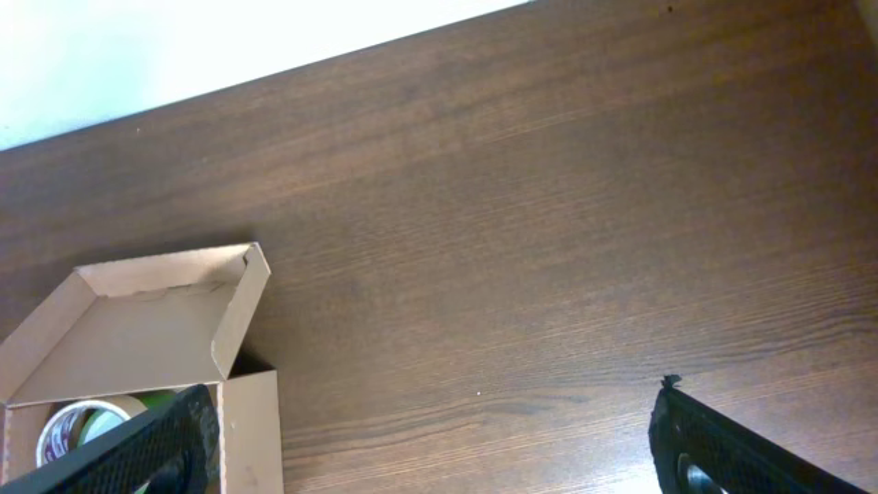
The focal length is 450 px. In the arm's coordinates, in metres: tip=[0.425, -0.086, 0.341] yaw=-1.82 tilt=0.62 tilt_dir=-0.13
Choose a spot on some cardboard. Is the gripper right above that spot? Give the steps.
Cardboard: at (135, 330)
Where the gripper would land: (465, 347)
Offset right in the picture: about -0.314 m
Offset up in the picture: about 0.013 m
Picture right, in the arm's axes = (cos(yaw), sin(yaw)) = (cos(-1.82), sin(-1.82)) = (-0.247, -0.969)
Picture up, in the arm's axes = (-sin(yaw), cos(yaw)) = (0.969, -0.247)
Move = offset right * picture right + offset up * picture up = -0.314 * (-0.247, -0.969) + 0.013 * (0.969, -0.247) = (0.090, 0.301) m
Target = tip + move = (0.425, -0.086) + (0.090, 0.301) = (0.515, 0.215) m
Distance to move = sqrt(0.090^2 + 0.301^2) = 0.314 m
Lined up (within 0.02 m)? 0.314 >= 0.02, so no
